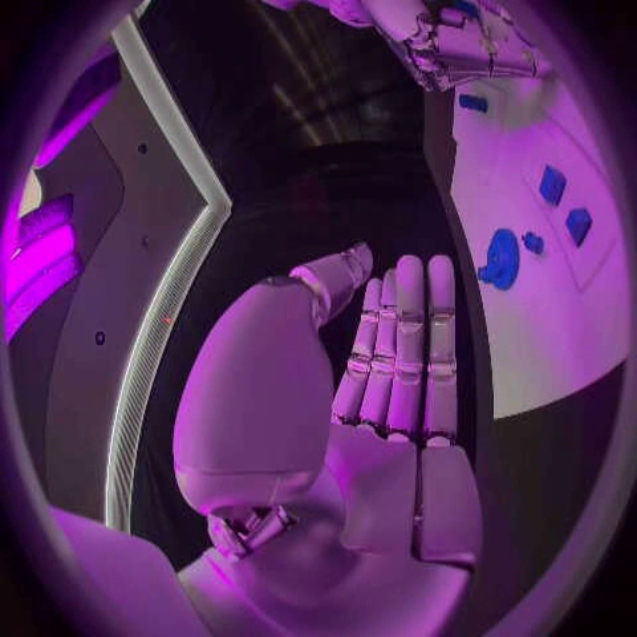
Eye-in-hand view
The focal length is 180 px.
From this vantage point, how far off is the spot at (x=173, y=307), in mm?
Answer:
Approx. 973 mm.
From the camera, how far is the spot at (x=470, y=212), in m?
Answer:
Approx. 0.234 m.
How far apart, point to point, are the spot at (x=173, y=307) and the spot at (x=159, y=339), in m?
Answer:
Approx. 0.196 m.
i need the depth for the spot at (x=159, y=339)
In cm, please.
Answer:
Approx. 88.2 cm.
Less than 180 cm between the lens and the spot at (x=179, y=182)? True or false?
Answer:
True.
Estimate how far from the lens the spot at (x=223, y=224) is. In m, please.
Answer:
Approx. 1.338 m.
